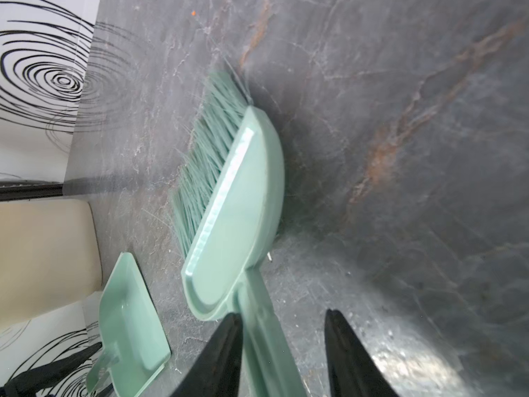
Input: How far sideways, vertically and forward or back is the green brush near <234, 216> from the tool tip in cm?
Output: Left by 2.8 cm, up by 0.6 cm, forward by 6.3 cm
